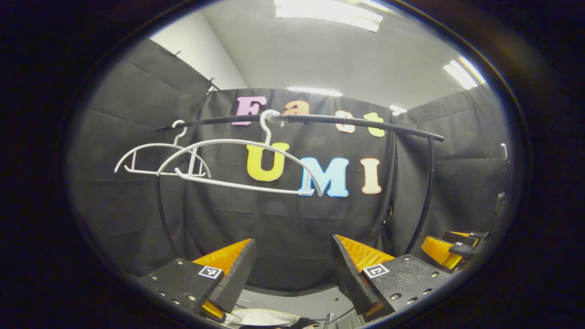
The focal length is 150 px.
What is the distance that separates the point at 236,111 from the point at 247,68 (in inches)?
63.91

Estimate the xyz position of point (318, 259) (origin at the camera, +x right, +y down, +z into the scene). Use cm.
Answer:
(19.6, 77.5, 86.1)

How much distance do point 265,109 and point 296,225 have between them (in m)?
1.032

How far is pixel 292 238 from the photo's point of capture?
895 millimetres

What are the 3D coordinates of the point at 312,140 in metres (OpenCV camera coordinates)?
(0.152, -0.222, 1.029)

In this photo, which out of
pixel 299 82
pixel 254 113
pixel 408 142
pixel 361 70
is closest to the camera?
pixel 408 142

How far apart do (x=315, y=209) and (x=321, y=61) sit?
2261 millimetres

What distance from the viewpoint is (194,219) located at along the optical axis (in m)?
0.924

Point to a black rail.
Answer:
[320,119]

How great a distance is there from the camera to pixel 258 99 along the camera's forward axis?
1.100 m

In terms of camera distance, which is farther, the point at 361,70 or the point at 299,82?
the point at 299,82

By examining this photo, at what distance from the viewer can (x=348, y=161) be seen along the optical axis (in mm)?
950

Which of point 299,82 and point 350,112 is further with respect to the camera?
point 299,82

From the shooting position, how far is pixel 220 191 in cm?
96.8

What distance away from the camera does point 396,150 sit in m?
0.897

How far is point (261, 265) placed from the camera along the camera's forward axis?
2.813 ft

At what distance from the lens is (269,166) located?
42.26 inches

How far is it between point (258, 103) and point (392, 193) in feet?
4.336
